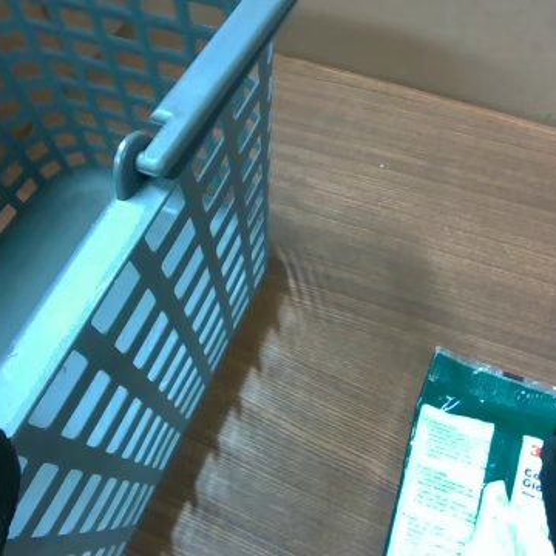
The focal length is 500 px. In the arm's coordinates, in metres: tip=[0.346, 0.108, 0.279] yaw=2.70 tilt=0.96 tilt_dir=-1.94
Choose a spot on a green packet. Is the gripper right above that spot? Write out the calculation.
Green packet: at (490, 411)
Where the gripper would land: (316, 527)
Error right in the picture ≈ 0.128 m
Error up in the picture ≈ 0.076 m
Picture right, in the arm's axes = (cos(yaw), sin(yaw)) = (cos(2.70), sin(2.70)) = (-0.904, 0.427)
Picture up, in the arm's axes = (-sin(yaw), cos(yaw)) = (-0.427, -0.904)
Move = error right · picture right + error up · picture up = 0.128 · (-0.904, 0.427) + 0.076 · (-0.427, -0.904) = (-0.148, -0.014) m
Target = tip + move = (0.346, 0.108) + (-0.148, -0.014) = (0.198, 0.094) m
Length of the move = √((-0.148)² + (-0.014)²) = 0.149 m
Lined up (within 0.02 m)? 0.149 ≥ 0.02, so no
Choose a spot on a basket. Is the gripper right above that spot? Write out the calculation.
Basket: at (23, 277)
Where the gripper would land: (316, 527)
Error right in the picture ≈ -0.240 m
Error up in the picture ≈ 0.185 m
Picture right, in the arm's axes = (cos(yaw), sin(yaw)) = (cos(2.70), sin(2.70)) = (-0.904, 0.427)
Picture up, in the arm's axes = (-sin(yaw), cos(yaw)) = (-0.427, -0.904)
Move = error right · picture right + error up · picture up = -0.240 · (-0.904, 0.427) + 0.185 · (-0.427, -0.904) = (0.138, -0.270) m
Target = tip + move = (0.346, 0.108) + (0.138, -0.270) = (0.484, -0.162) m
Length of the move = √(0.138² + (-0.270)²) = 0.303 m
Lined up (within 0.02 m)? 0.303 ≥ 0.02, so no
